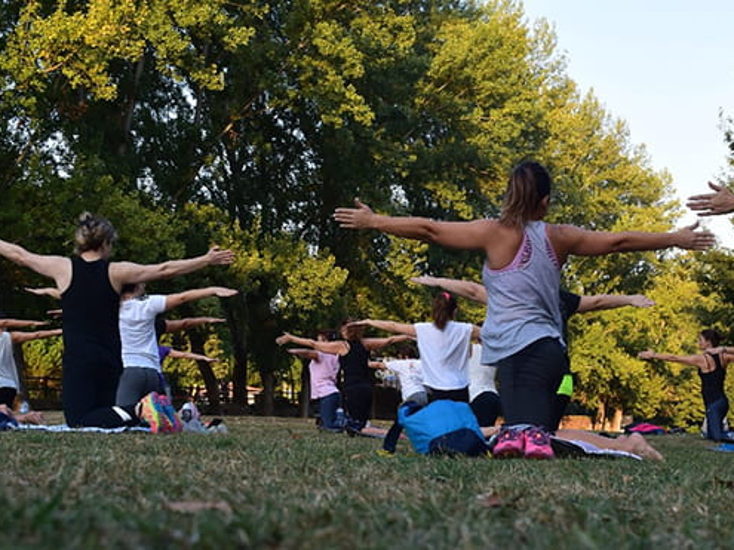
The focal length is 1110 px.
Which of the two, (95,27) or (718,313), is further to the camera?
(718,313)

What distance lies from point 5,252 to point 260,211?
83.1ft

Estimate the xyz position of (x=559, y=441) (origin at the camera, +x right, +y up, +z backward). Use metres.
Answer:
(1.40, -1.21, -8.03)

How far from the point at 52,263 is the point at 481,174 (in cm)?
2814

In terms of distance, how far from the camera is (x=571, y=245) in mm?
7866

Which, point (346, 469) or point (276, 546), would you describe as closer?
point (276, 546)

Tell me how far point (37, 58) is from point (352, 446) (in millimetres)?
17939

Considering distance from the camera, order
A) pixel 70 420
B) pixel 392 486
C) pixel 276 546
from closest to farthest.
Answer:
pixel 276 546, pixel 392 486, pixel 70 420

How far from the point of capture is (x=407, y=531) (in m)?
3.02

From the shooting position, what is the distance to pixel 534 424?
25.0 ft

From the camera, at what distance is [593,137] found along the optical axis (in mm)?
49155

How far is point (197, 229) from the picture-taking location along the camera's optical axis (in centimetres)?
3165

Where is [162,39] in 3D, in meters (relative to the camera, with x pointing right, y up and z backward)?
(-4.74, 5.47, -26.26)

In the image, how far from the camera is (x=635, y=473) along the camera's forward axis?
235 inches

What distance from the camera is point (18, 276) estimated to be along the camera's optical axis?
89.3 feet

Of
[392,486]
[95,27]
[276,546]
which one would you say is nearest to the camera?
[276,546]

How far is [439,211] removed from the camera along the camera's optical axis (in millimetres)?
38356

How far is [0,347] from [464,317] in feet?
74.7

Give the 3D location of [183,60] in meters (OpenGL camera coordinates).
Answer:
(-4.75, 5.57, -29.26)

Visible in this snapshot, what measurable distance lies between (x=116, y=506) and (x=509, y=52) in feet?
114

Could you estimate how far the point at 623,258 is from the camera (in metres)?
47.3

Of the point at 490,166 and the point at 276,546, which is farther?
the point at 490,166

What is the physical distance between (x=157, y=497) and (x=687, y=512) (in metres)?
1.79
